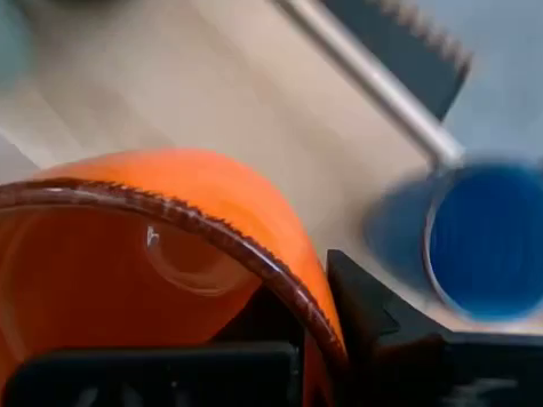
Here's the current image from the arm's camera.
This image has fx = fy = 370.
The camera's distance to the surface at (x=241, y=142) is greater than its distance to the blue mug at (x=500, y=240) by 2.1 inches.
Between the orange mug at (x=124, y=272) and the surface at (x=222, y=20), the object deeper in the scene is the surface at (x=222, y=20).
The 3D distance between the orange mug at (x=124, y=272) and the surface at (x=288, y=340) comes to 3.7 inches.
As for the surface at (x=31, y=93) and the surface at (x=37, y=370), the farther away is the surface at (x=31, y=93).
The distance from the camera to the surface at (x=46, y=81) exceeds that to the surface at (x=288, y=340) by 7.3 inches.
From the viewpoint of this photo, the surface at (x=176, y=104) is 10.2 inches away.
